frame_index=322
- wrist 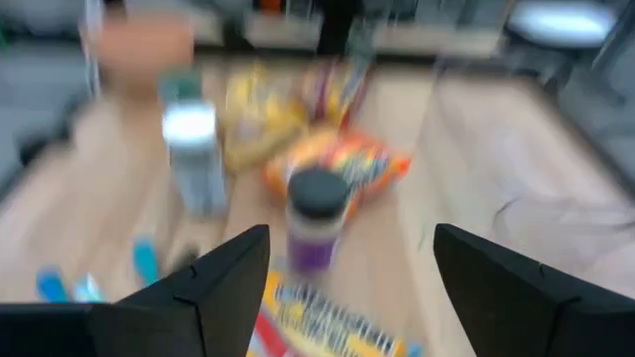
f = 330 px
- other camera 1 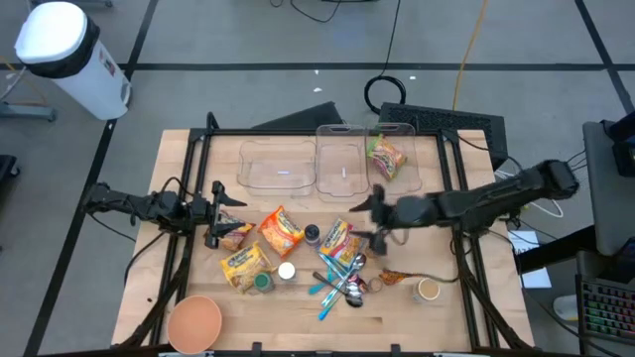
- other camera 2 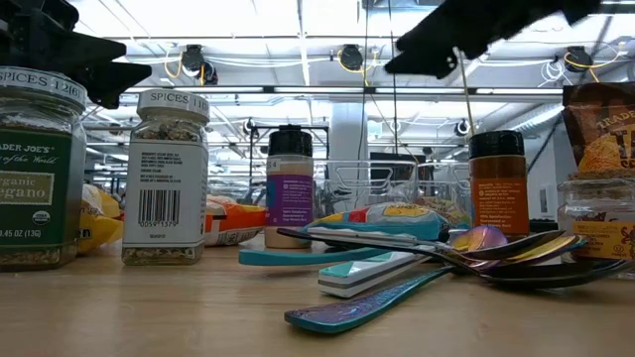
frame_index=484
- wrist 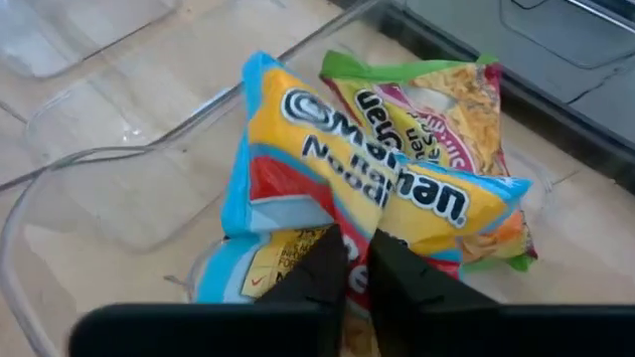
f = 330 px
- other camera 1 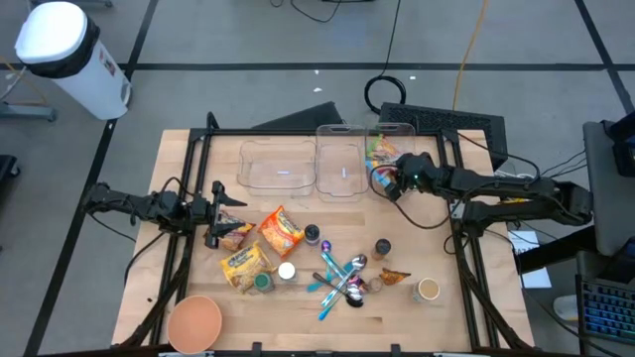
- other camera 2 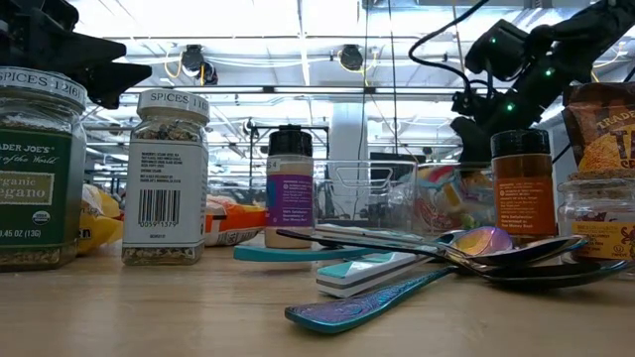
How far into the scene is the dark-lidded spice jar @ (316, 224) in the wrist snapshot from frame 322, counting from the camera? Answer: 23.0 centimeters
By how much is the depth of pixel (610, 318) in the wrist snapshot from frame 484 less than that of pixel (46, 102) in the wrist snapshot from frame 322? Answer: 38.5 centimeters
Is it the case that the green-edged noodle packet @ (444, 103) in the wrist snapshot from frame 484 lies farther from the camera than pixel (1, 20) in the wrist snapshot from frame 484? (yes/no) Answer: No
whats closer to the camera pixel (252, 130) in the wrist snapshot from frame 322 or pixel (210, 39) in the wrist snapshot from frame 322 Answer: Pixel (252, 130) in the wrist snapshot from frame 322
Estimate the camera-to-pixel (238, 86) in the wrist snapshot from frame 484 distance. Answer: 25.5 centimeters
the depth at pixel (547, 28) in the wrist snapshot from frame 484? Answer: 30.5 centimeters
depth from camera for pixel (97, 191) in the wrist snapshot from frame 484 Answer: 21.1 centimeters
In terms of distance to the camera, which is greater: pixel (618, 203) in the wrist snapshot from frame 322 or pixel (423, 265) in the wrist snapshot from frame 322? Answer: Pixel (618, 203) in the wrist snapshot from frame 322
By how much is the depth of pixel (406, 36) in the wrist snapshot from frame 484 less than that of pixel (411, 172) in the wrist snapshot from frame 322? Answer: 11.0 centimeters
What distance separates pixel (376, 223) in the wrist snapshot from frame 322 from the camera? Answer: 33.3 centimeters
